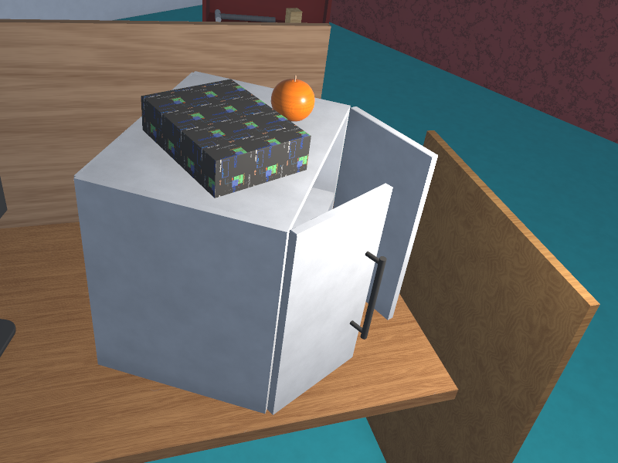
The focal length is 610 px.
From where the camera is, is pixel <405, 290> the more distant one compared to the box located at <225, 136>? yes
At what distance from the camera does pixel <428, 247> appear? Maybe 5.0 ft.
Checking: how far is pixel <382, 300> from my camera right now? Maybe 3.9 ft.
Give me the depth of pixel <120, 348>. It's 3.2 ft away.
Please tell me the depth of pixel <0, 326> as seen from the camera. Estimated at 3.5 ft.
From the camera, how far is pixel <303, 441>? I'd estimate 6.3 ft.
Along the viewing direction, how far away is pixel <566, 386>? 7.4 ft or so.
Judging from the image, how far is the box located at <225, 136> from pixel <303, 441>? About 4.4 ft, straight-line.
